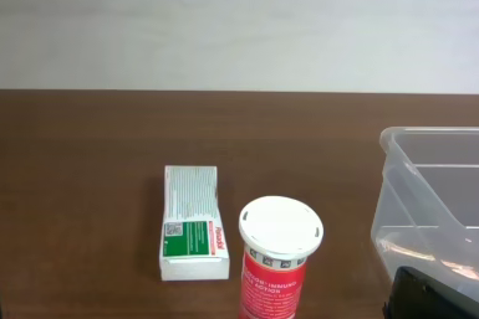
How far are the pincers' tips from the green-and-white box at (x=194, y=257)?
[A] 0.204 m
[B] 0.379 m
[A]
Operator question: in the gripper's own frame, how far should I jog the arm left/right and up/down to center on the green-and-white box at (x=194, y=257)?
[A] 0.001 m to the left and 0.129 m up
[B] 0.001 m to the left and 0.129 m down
[B]
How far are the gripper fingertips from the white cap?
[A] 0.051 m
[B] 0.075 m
[B]
